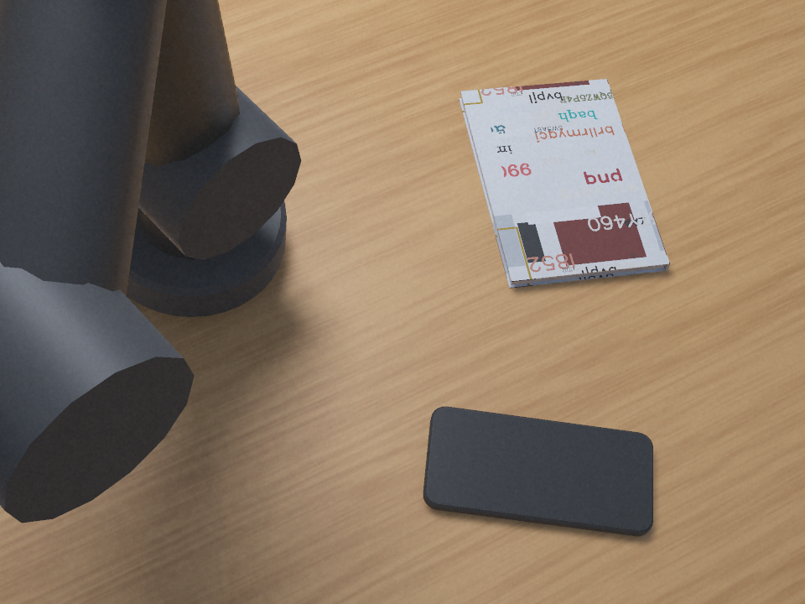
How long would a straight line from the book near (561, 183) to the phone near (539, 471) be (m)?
It's about 0.236 m.

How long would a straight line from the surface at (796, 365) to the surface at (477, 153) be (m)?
It's about 0.277 m.

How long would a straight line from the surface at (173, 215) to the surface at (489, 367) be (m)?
It's about 0.247 m.

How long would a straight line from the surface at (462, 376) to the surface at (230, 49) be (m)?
It's about 0.330 m.

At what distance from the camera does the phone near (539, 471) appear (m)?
Its depth is about 0.870 m.

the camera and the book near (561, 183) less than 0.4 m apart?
no

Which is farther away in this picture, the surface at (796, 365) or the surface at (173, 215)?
Looks like the surface at (796, 365).

